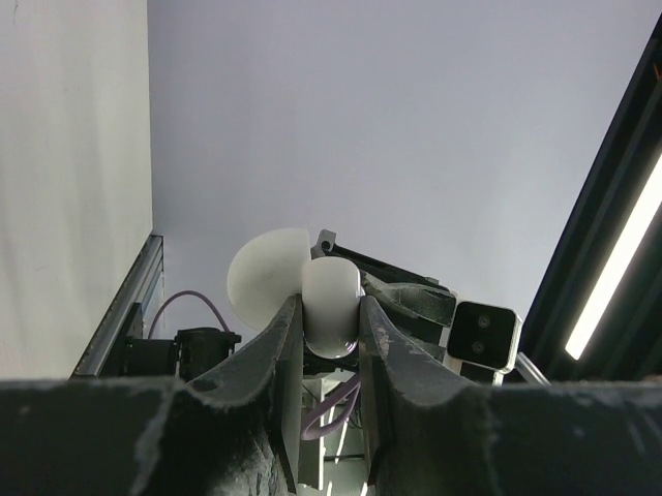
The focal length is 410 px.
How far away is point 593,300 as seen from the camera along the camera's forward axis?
2.31 meters

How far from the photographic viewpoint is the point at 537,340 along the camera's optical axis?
8.589 feet

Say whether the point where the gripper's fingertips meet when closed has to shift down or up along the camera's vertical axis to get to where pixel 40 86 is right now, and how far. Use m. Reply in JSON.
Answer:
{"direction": "up", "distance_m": 0.137}

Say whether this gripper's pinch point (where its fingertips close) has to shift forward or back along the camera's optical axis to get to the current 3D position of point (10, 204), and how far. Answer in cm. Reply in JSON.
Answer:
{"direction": "forward", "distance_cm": 11.5}

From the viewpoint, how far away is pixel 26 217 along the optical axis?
285mm

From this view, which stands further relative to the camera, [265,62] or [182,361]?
[265,62]

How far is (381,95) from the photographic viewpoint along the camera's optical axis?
739 mm

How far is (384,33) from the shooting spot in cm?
69.4

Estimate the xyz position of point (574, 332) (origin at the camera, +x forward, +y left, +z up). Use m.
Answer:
(2.447, -1.452, -0.521)

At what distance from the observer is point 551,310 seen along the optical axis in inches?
99.03

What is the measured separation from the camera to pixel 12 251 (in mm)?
271

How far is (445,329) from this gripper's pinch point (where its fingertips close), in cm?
14.5

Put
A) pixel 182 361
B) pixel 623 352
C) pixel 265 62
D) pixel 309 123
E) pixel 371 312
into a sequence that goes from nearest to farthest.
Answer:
1. pixel 371 312
2. pixel 182 361
3. pixel 265 62
4. pixel 309 123
5. pixel 623 352

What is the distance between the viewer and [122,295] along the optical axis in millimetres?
557

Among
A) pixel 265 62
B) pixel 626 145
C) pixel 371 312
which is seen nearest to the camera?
pixel 371 312

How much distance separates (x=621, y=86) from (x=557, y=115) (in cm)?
14.6

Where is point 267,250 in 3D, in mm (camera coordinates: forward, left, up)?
(144, 25, -1)

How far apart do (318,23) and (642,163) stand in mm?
2173

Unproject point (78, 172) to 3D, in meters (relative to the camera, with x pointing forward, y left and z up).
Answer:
(0.369, 0.239, 0.069)

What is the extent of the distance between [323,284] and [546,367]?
305.9cm

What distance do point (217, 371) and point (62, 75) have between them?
1.166 ft

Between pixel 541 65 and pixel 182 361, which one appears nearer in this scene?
pixel 182 361

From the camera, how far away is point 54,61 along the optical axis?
1.013 ft

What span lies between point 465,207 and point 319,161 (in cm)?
34.0

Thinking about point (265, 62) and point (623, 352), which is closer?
point (265, 62)

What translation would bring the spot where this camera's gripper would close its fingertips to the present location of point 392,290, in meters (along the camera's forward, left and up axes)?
(0.060, -0.031, -0.003)

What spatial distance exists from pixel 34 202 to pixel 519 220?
89.4 centimetres
